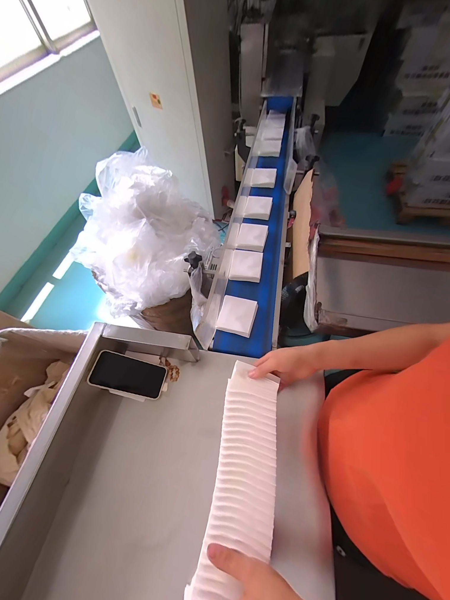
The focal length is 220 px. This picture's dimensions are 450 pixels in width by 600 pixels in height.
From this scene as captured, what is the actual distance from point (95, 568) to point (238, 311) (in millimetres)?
542

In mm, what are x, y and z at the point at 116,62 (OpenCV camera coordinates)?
(-661, -1443, 1337)

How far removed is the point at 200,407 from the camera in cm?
49.4

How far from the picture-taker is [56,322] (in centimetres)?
181.0

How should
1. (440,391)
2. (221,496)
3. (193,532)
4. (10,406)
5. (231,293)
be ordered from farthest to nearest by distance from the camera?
(10,406), (231,293), (193,532), (221,496), (440,391)

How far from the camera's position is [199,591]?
0.295 metres

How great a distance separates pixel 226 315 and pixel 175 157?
1.730m

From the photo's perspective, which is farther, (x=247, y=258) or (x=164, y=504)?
(x=247, y=258)

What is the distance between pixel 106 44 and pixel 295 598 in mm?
2254

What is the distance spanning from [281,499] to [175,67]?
185.7cm

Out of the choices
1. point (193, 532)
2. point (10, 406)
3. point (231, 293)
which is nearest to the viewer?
point (193, 532)

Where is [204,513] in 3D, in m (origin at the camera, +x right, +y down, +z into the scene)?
(-0.038, 0.405, 0.417)

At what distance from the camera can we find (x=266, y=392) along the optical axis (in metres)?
0.416

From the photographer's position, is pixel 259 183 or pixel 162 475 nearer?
pixel 162 475

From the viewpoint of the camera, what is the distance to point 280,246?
0.756 metres

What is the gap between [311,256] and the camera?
59.0 centimetres

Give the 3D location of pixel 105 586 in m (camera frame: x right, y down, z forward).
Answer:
(-0.202, 0.482, 0.369)

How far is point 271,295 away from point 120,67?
5.767 feet

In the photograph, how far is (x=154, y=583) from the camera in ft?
1.227

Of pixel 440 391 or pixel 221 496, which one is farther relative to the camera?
pixel 221 496

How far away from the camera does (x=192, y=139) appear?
1.528m

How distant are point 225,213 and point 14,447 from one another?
2016 millimetres

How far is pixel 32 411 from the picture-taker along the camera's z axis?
74.5 centimetres
